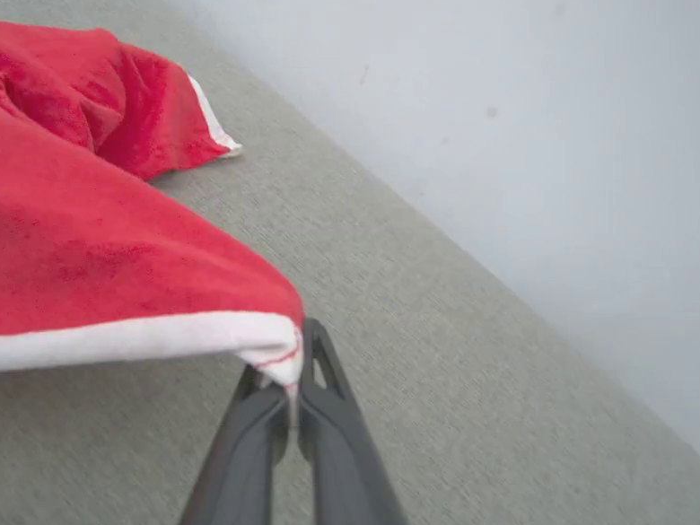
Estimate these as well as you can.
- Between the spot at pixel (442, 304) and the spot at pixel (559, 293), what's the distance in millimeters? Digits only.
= 208
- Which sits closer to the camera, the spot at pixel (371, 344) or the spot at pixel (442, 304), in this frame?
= spot at pixel (371, 344)
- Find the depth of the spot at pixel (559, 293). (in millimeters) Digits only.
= 453
